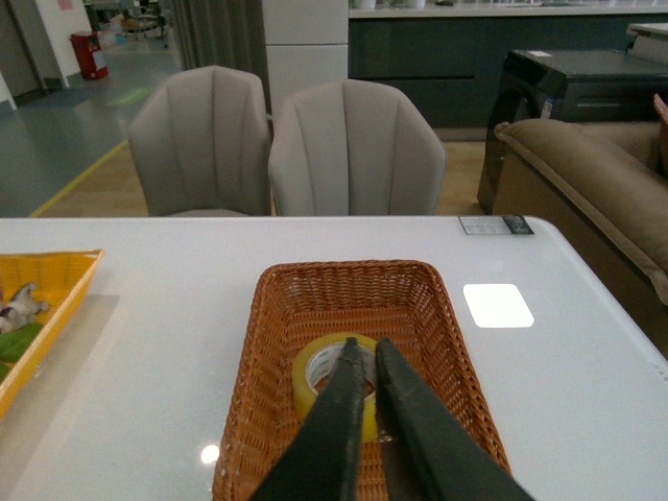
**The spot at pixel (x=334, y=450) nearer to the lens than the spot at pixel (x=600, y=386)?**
yes

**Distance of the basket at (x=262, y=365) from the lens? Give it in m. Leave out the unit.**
0.462

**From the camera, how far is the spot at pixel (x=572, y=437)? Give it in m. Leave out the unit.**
0.454

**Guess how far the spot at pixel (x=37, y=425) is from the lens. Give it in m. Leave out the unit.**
0.463

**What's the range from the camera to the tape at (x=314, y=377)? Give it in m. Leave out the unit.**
0.460

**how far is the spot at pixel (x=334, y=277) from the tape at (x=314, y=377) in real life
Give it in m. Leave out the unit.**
0.160

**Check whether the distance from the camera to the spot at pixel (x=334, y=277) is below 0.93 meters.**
yes

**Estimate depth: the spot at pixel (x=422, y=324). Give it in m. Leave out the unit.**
0.541

